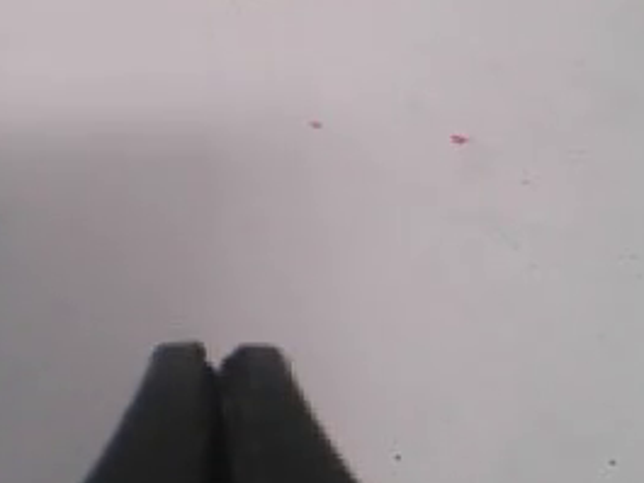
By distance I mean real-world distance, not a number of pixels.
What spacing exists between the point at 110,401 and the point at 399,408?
0.314 ft

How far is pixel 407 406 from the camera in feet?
1.320

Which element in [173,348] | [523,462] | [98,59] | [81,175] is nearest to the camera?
[523,462]

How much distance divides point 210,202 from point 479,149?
0.381 feet

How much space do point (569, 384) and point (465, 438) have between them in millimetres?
42

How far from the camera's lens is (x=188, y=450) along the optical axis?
0.310 feet

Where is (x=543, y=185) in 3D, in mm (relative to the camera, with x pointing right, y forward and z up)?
(88, 490, 23)

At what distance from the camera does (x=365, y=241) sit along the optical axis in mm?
465

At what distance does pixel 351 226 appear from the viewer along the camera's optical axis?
0.471 metres

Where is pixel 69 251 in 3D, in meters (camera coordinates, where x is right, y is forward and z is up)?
(-0.098, 0.462, -0.004)

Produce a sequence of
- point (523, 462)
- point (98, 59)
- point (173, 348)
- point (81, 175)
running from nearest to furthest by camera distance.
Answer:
1. point (523, 462)
2. point (173, 348)
3. point (81, 175)
4. point (98, 59)

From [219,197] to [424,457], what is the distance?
0.149 metres

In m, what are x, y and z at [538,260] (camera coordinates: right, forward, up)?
(0.079, 0.456, -0.006)

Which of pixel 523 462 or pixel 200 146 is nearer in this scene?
pixel 523 462

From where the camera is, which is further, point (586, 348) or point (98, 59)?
point (98, 59)

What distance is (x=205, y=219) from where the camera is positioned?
476 mm

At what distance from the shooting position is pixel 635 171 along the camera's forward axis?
498 mm

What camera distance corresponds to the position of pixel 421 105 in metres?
0.534

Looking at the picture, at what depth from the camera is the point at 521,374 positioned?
414mm

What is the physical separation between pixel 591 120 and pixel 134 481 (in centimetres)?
45.9

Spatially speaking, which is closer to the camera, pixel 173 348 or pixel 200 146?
pixel 173 348

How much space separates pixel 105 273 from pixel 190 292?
0.115 ft

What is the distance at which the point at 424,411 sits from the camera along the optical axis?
0.401 m
